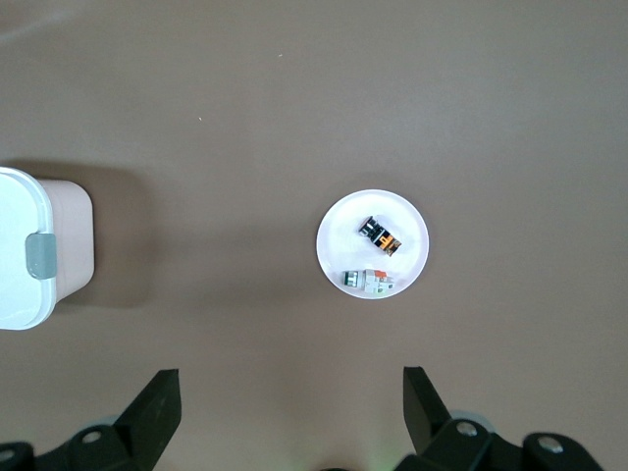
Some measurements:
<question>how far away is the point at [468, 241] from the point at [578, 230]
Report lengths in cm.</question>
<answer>17.6</answer>
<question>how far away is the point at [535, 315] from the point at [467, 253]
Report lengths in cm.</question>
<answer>16.1</answer>
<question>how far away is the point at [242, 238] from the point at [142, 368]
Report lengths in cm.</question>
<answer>32.7</answer>
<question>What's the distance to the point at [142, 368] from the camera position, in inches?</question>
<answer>28.4</answer>
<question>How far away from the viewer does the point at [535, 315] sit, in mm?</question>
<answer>644</answer>
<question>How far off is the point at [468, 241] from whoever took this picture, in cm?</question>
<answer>63.2</answer>
